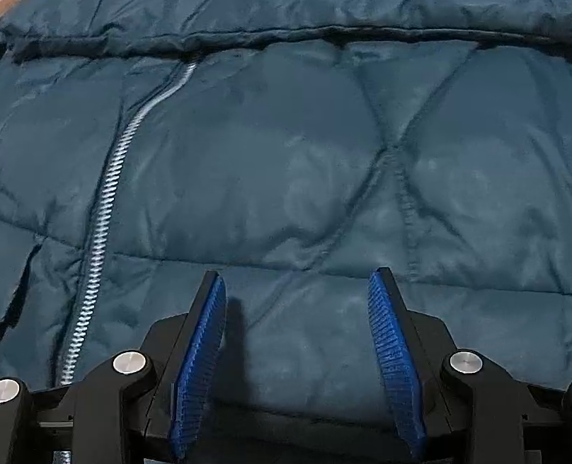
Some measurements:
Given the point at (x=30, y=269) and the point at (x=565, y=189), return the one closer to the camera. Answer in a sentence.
The point at (x=30, y=269) and the point at (x=565, y=189) differ in depth, and the closer of them is the point at (x=565, y=189).
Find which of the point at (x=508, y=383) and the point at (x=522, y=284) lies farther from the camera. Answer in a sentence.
Of the point at (x=508, y=383) and the point at (x=522, y=284), the one farther from the camera is the point at (x=522, y=284).
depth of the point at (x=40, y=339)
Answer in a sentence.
The camera sees the point at (x=40, y=339) at a depth of 17 centimeters.
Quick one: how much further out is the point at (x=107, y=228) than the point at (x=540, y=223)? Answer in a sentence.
The offset in depth of the point at (x=107, y=228) relative to the point at (x=540, y=223) is 5 centimeters.
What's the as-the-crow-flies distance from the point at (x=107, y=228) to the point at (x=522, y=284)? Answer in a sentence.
Going straight from the point at (x=107, y=228) to the point at (x=522, y=284) covers 16 centimeters.
